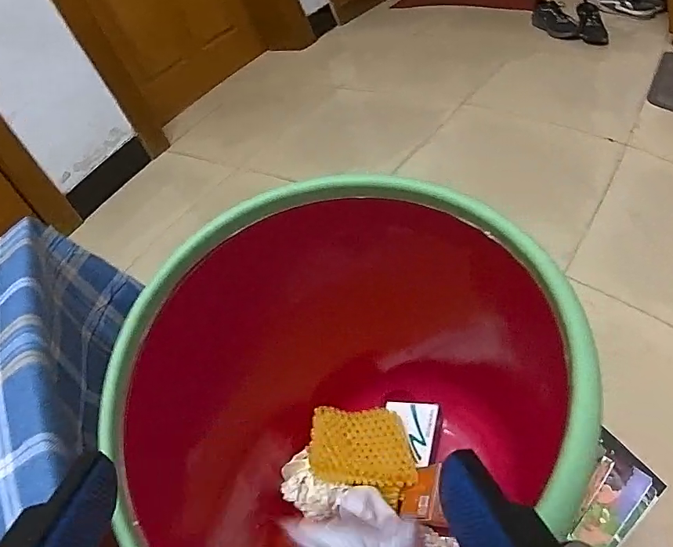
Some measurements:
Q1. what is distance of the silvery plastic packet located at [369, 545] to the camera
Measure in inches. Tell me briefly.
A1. Roughly 11.4 inches.

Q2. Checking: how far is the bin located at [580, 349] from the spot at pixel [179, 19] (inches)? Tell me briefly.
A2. Straight line: 83.5 inches.

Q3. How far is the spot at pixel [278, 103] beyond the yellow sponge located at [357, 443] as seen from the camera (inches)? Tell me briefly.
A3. Approximately 52.0 inches.

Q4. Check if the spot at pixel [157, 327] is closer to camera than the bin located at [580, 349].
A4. Nope

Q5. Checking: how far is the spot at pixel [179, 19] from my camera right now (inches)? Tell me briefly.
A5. Around 70.7 inches.

